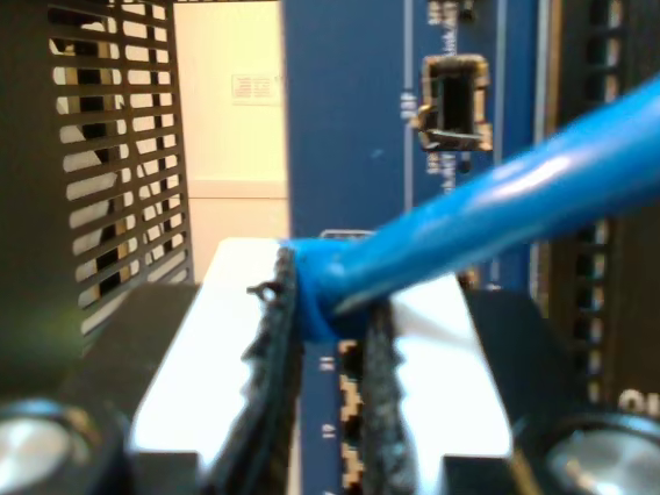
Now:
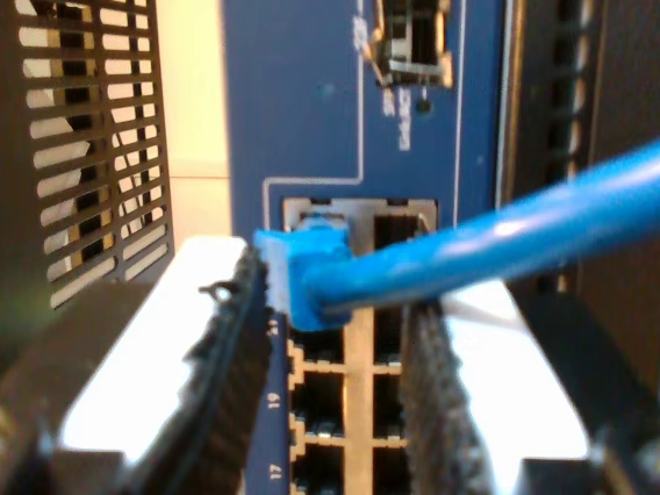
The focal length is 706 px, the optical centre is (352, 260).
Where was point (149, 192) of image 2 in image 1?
[169, 220]
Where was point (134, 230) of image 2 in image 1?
[156, 257]
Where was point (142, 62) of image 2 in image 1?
[162, 95]
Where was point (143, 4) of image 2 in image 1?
[164, 39]
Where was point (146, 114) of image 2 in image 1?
[167, 145]
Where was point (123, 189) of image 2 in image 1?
[147, 218]
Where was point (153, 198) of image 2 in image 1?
[174, 225]
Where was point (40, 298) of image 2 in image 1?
[71, 323]
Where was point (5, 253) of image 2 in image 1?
[40, 282]
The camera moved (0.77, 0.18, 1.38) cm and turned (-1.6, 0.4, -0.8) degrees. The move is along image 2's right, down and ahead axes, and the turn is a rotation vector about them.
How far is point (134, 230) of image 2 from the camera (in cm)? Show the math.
In image 1: (156, 257)
Lens distortion: small
Corrected for the turn = (156, 257) rotated by (1.6, -0.4, 0.8) degrees = (151, 234)
Shift in x = 151 - 134 = 17 px
Pixels from centre = 151 - 352 = -201 px
Depth = (focal length × move right - pixels from centre × move ahead) / shift = (706 × 0.77 - (-201) × 1.38) / 17 = (543.62 - (-277.38)) / 17 = 821 / 17 = 48.3 cm
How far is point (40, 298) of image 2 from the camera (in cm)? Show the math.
In image 1: (71, 323)
Lens distortion: small
Corrected for the turn = (71, 323) rotated by (1.6, -0.4, 0.8) degrees = (65, 299)
Shift in x = 65 - 40 = 25 px
Pixels from centre = 65 - 352 = -287 px
Depth = (focal length × move right - pixels from centre × move ahead) / shift = (706 × 0.77 - (-287) × 1.38) / 25 = (543.62 - (-396.06)) / 25 = 939.68 / 25 = 37.6 cm
